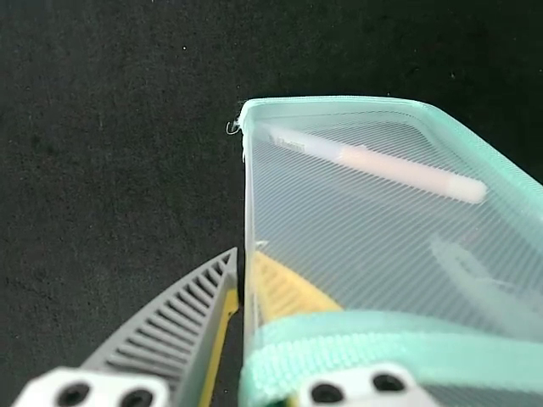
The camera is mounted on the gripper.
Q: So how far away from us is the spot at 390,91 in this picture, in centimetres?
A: 24.0
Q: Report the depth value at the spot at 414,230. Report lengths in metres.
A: 0.167
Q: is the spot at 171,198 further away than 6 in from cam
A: Yes
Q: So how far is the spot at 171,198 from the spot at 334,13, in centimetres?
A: 15.3
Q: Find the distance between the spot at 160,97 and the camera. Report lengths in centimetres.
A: 24.4
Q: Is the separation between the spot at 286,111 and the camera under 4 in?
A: No
